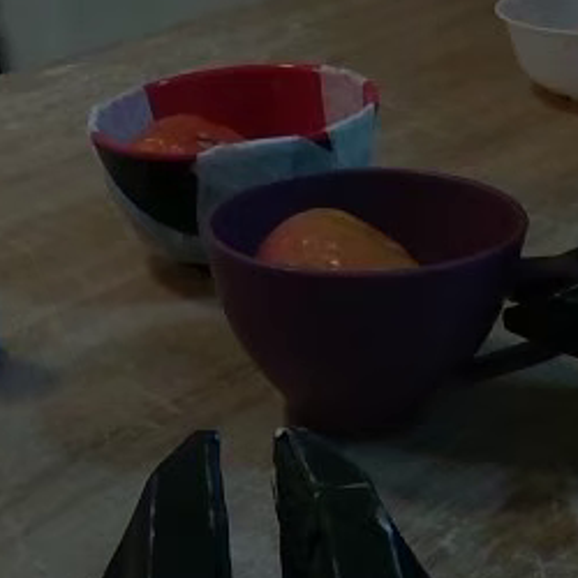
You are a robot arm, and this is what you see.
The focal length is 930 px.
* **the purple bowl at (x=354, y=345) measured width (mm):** 84
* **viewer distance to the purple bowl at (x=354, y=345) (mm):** 271
